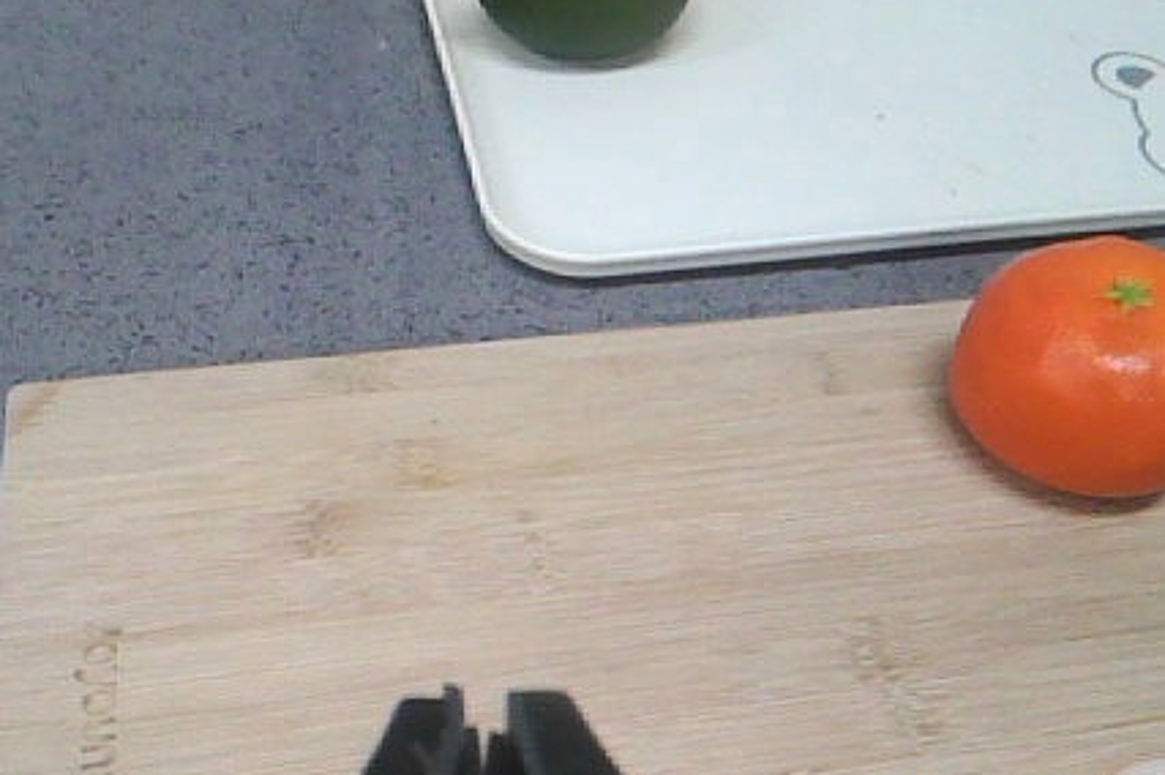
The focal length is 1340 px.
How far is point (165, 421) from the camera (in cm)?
36.7
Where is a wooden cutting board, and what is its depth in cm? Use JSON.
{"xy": [866, 656], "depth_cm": 33.0}
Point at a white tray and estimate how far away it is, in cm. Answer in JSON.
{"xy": [882, 75], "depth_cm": 52.6}
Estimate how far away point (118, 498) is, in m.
0.349
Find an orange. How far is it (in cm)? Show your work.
Location: (1100, 353)
Edge pixels: (1043, 481), (1159, 249)
Apparent size = √((1159 - 1043)² + (481 - 249)²) = 259 px
True size ≈ 6.7 cm
Distance = focal length × true size / apparent size = 1340 × 6.7 / 259 = 34.7 cm
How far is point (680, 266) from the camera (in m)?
0.435
